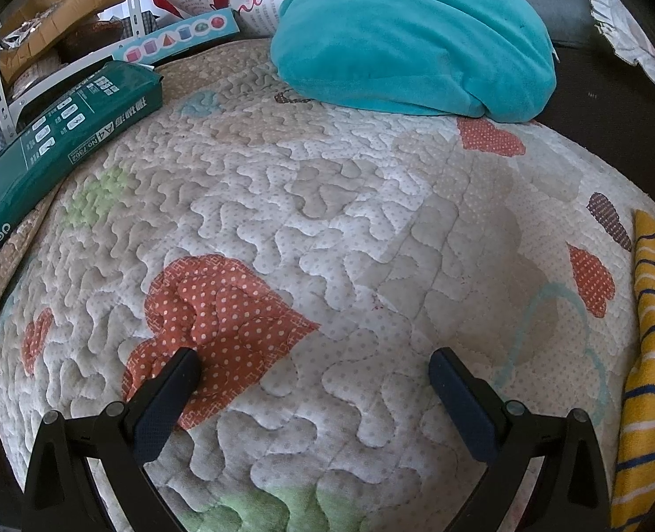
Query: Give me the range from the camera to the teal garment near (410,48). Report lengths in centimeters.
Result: ~17.6 centimetres
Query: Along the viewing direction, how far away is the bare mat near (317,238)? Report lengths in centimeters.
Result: ~14.3 centimetres
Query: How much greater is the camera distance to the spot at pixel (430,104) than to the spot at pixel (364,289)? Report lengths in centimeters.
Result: ~9.8 centimetres
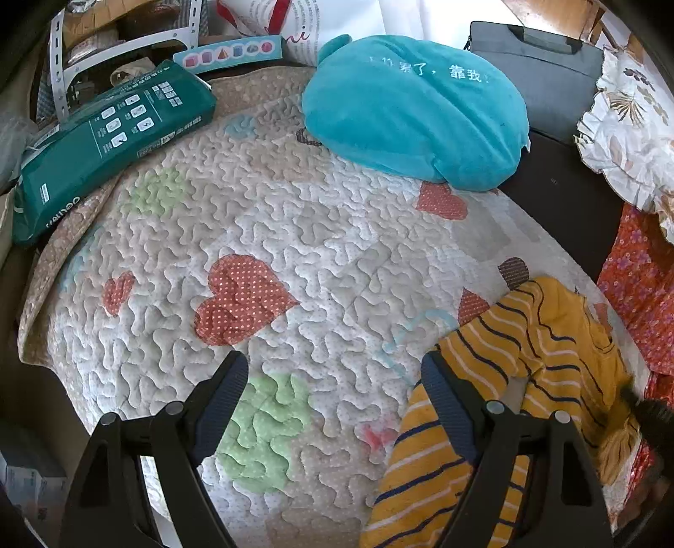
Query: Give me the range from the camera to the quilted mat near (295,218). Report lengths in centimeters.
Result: ~27.5 centimetres
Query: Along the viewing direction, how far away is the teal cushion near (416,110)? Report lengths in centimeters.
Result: ~26.6 centimetres
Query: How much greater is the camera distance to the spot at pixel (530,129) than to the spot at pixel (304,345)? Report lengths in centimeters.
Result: ~11.6 centimetres
